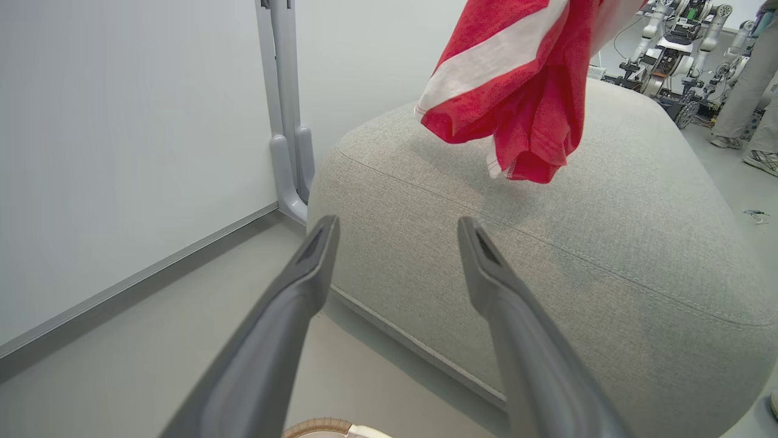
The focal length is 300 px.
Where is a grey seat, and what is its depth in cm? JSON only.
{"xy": [617, 239], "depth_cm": 28.4}
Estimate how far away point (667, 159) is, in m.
0.412
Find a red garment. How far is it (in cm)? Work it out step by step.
Pixel: (506, 87)
Edge pixels: (453, 34), (584, 95)
Size in pixels = √((584 - 453)² + (95 - 34)²) = 145 px
True size ≈ 13.4 cm
Depth = focal length · true size / size in pixels = 300 · 13.4 / 145 = 27.7 cm
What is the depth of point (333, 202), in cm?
40.3
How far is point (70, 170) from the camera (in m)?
0.372
